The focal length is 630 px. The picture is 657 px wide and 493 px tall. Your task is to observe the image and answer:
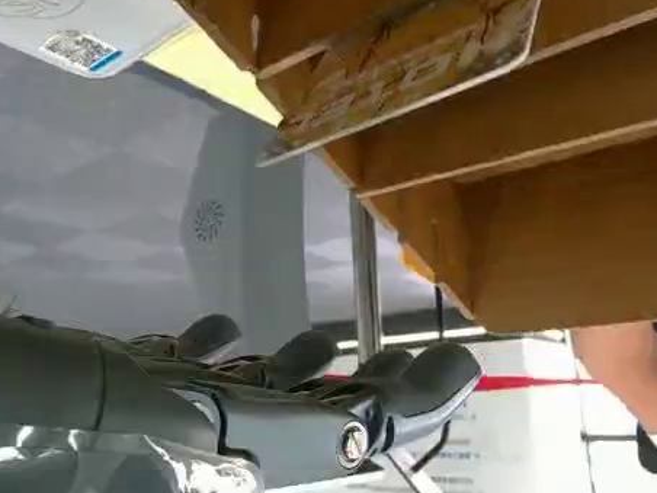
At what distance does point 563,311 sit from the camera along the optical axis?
0.218m

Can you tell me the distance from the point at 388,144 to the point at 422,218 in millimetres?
43

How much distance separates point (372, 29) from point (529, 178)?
0.390 feet

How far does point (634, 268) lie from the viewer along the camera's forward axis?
0.210 metres

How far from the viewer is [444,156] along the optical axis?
177mm

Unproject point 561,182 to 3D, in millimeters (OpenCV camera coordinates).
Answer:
(85, -24, 233)

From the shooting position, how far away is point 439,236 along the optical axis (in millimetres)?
235

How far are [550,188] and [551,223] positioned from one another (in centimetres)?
1.4

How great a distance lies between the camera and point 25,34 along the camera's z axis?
0.225 meters

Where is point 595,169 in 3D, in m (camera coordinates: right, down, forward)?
(0.094, -0.028, 0.227)

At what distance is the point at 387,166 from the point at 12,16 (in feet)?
0.475

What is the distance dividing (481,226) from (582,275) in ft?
0.139

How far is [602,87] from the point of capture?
0.505 ft

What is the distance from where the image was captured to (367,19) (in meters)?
0.142

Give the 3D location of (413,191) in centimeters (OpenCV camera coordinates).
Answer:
(3.0, -2.0, 22.6)

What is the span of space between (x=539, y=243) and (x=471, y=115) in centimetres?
7.4

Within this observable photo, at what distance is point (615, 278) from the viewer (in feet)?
0.695

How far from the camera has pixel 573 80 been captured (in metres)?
0.160
